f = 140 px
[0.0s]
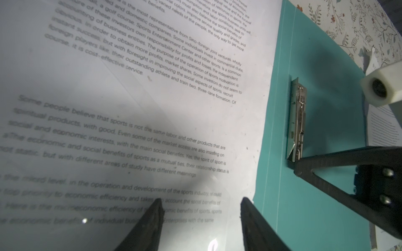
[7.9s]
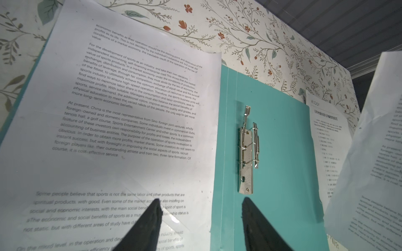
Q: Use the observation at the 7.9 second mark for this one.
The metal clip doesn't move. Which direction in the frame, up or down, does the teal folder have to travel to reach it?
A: Up.
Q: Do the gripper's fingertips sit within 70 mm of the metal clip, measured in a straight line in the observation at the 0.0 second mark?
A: Nope.
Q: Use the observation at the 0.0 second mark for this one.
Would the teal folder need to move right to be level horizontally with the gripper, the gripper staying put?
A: Nope.
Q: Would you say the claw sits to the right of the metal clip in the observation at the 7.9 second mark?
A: Nope.
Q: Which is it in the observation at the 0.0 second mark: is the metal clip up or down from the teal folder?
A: Up.
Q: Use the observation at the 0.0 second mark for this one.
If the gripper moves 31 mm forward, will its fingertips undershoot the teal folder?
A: Yep.
